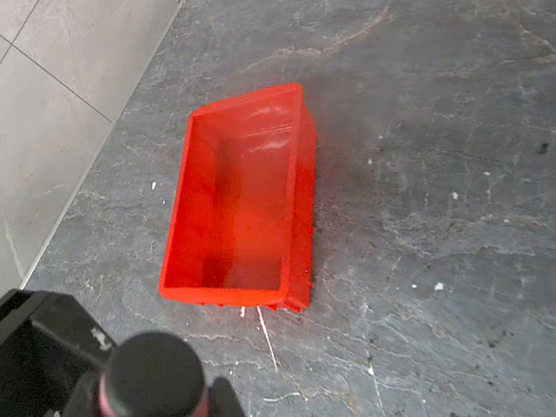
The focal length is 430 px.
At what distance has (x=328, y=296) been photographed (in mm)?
408

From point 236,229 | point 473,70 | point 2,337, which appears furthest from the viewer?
point 236,229

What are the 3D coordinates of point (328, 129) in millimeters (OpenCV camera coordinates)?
(46, -77, 464)

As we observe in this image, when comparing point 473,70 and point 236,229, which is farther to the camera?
point 236,229

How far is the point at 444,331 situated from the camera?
36.6cm

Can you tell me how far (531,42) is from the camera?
0.412 m

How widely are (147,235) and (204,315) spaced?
0.131 meters

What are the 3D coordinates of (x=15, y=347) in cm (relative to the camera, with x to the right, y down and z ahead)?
(-9.7, 4.9, 14.7)

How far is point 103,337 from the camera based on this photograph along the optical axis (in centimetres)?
15.8

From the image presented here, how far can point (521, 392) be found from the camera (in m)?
0.340

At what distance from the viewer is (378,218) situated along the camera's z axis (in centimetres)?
41.3

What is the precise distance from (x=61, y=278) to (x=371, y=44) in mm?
480

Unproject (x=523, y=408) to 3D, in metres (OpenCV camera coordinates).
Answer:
(0.142, 0.112, 0.336)

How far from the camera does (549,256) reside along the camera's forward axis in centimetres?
35.8

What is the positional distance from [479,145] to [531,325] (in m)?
0.129

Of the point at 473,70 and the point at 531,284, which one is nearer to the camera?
the point at 531,284

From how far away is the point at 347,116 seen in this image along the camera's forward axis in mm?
461

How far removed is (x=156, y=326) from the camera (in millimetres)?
470

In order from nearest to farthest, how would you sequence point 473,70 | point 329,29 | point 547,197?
point 547,197, point 473,70, point 329,29

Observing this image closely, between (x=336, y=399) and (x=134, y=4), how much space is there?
0.623 m

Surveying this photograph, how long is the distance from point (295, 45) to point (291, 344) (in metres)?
0.315

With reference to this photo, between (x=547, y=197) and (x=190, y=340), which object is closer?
(x=547, y=197)

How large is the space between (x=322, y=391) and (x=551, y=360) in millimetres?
147
